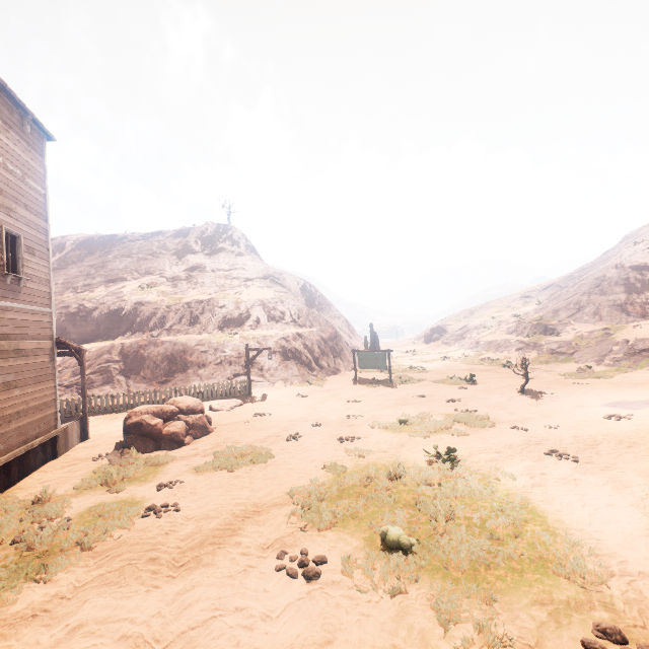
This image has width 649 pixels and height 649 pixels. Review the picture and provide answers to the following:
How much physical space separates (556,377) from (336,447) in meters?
16.1

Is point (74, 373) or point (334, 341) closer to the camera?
point (74, 373)

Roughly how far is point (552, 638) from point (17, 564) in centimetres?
797

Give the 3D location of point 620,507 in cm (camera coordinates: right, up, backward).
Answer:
(570, -353, -625)

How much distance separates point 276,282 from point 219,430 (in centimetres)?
2707

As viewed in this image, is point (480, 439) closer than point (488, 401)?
Yes

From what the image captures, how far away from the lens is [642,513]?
19.7 ft

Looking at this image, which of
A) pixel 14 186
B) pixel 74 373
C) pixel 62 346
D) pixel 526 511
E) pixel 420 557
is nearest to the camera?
pixel 420 557

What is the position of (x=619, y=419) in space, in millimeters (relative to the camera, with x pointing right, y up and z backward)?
(9688, -3118, -10672)

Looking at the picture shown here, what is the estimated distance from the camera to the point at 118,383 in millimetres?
19719

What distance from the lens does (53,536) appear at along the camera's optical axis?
602cm

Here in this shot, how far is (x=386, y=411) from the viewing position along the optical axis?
46.4 feet

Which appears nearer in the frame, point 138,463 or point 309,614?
point 309,614

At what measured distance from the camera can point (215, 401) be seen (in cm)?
1789

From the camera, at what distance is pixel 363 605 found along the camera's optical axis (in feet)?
14.5

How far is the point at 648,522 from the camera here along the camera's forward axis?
572 cm

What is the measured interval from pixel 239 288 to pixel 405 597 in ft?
102

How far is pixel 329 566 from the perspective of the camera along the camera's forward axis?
5211mm

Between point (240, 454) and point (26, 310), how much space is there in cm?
771

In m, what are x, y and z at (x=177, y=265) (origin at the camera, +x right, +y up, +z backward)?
(-18.98, 7.68, -42.03)

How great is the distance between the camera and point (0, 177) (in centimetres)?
892

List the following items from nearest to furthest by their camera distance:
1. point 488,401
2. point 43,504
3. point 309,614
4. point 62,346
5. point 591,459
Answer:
point 309,614
point 43,504
point 591,459
point 62,346
point 488,401

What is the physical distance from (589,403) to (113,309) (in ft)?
109
